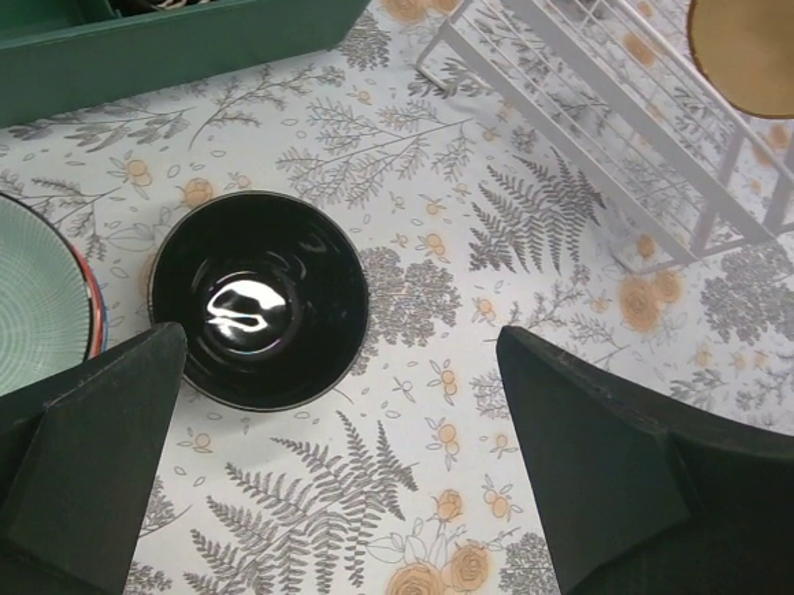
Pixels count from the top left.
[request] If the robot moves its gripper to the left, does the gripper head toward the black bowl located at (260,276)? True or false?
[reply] True.
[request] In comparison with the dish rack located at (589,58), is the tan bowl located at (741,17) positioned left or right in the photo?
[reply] Right.
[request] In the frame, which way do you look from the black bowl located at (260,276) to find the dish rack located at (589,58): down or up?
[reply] Up.
